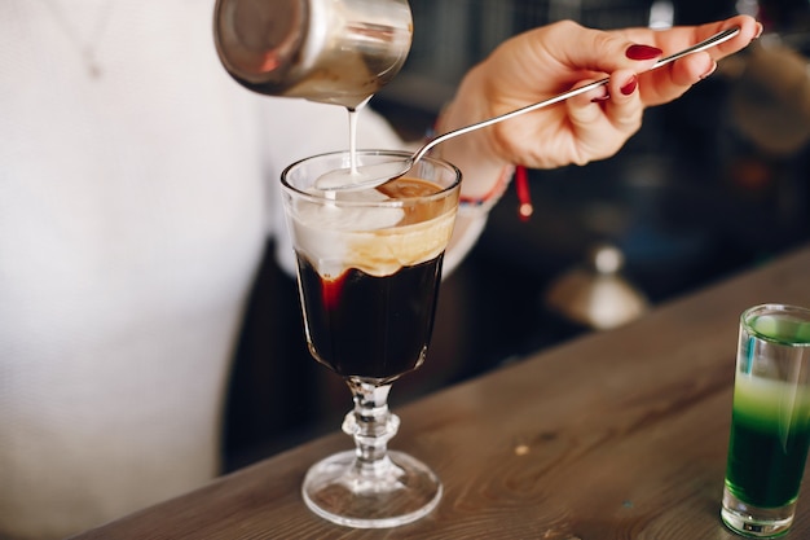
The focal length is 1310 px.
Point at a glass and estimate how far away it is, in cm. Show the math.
Location: (369, 319)
Opposite edges: (369, 150), (369, 526)
Size in pixels = 526 - 150 = 376 px
Physical size ≈ 15.8 cm
Depth = focal length * physical size / size in pixels = 1310 * 15.8 / 376 = 55.0 cm
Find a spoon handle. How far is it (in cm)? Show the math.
Location: (576, 91)
Opposite edges: (413, 158), (739, 31)
Size in pixels = sqrt((739 - 413)^2 + (158 - 31)^2) = 350 px
Physical size ≈ 14.6 cm
Depth = focal length * physical size / size in pixels = 1310 * 14.6 / 350 = 54.6 cm
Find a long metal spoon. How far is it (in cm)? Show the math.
Location: (404, 166)
Opposite edges: (322, 189), (738, 30)
Size in pixels = sqrt((738 - 322)^2 + (189 - 30)^2) = 445 px
Physical size ≈ 18.7 cm
Depth = focal length * physical size / size in pixels = 1310 * 18.7 / 445 = 55.0 cm
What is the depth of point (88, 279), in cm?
69.4
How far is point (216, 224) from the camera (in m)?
0.739
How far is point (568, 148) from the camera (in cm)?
60.6
